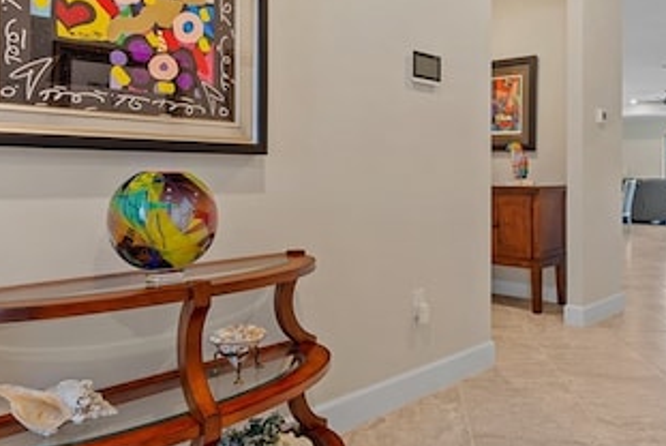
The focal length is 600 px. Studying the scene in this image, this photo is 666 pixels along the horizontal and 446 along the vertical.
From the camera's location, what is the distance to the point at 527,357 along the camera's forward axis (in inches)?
122

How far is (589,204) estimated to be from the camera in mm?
3595

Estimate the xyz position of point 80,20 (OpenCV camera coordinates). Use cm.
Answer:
(-61, -52, 166)

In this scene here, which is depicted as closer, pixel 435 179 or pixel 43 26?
pixel 43 26

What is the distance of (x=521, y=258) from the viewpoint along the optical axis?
12.7ft

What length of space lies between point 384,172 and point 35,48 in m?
1.23

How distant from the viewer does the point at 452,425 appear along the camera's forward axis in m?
2.34

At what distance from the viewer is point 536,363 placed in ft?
9.78

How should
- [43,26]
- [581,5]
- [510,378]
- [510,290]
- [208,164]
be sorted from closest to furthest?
1. [43,26]
2. [208,164]
3. [510,378]
4. [581,5]
5. [510,290]

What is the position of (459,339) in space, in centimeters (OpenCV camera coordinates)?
(60, 54, 281)

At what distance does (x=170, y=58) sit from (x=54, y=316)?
77 cm

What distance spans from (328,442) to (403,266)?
0.79m

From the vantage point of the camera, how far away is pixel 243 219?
2.03 meters

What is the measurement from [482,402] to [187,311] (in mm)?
1508

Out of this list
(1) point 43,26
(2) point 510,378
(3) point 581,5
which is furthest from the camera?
(3) point 581,5

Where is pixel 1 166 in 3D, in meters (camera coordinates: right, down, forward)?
(-0.75, -0.14, 1.63)

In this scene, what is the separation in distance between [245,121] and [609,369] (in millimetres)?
2098

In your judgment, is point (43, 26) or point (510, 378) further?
point (510, 378)

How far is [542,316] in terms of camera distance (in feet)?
12.8

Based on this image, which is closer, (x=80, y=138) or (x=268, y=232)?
(x=80, y=138)

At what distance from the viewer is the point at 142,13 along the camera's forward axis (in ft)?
5.70

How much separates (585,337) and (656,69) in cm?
632

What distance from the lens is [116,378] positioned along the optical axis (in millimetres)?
1831
